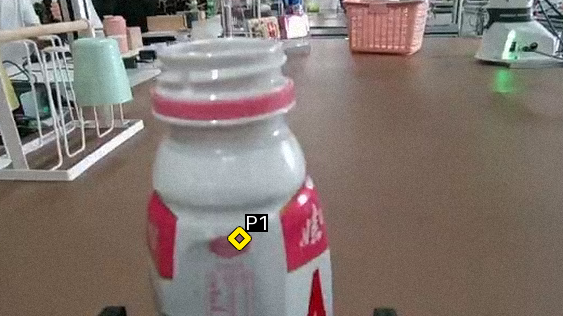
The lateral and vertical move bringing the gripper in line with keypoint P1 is 0.0 in to the left and 1.6 in up.
